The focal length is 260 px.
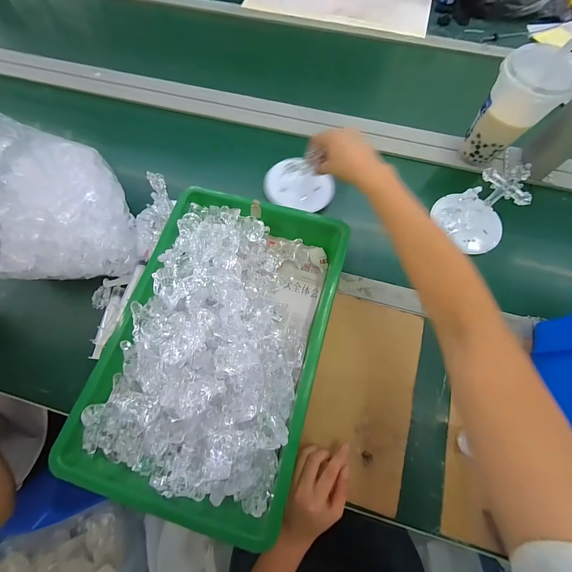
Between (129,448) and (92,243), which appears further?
(92,243)

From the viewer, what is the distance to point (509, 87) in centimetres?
42.1

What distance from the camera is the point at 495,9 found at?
70.4 cm

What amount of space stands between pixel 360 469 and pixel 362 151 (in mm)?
442

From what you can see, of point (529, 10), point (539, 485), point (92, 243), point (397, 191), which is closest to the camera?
point (539, 485)

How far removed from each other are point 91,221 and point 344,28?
82.0cm

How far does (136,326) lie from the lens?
34.9cm

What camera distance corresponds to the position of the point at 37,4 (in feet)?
2.842

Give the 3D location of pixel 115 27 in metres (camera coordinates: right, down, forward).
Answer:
(-0.650, -0.985, 1.005)

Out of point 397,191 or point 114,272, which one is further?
point 114,272

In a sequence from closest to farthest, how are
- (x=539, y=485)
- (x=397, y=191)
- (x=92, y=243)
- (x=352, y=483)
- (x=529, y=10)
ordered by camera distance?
(x=539, y=485)
(x=397, y=191)
(x=352, y=483)
(x=92, y=243)
(x=529, y=10)

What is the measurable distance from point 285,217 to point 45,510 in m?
0.875

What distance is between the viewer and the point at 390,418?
392 mm

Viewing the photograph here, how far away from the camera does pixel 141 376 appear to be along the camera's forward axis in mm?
353

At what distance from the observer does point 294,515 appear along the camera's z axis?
0.353 m

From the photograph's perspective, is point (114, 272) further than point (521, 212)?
No

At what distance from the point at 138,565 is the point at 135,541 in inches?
2.80

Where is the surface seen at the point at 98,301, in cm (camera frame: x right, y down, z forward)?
(-31.6, 2.7, 44.5)

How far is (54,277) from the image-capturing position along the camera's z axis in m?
0.422

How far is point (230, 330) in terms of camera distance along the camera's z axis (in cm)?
39.2

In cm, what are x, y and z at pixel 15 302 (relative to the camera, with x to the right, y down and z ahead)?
(-49.5, 3.0, 48.2)

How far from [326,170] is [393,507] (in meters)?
0.490

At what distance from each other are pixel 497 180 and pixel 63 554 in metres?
1.567
